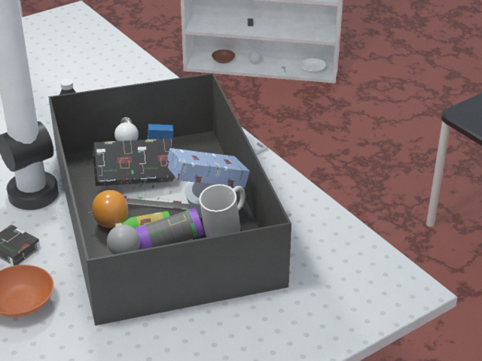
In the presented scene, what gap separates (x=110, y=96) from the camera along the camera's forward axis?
2.248 m

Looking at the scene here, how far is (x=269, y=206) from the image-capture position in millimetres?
1957

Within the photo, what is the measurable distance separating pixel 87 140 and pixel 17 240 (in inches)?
15.08

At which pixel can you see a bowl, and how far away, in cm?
[24,289], 192.2 cm

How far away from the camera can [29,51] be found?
2723mm

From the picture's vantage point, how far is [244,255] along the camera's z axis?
1.848 m

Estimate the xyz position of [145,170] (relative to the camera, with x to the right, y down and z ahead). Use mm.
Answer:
(-216, -23, 2139)

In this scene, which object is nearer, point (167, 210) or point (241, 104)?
point (167, 210)

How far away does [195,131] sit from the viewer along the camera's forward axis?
2377mm

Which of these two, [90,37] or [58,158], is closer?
[58,158]

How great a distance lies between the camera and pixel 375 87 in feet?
13.228

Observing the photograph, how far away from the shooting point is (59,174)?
2245 millimetres

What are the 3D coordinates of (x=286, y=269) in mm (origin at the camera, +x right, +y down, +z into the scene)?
(92, 180, 1904)

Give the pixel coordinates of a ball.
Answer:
(123,239)

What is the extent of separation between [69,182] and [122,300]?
28.2cm

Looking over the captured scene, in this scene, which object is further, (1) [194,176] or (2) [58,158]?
(2) [58,158]

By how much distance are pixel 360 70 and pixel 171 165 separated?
229.4 centimetres

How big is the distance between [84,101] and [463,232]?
5.185ft

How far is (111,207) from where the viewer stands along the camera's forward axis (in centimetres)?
202.6
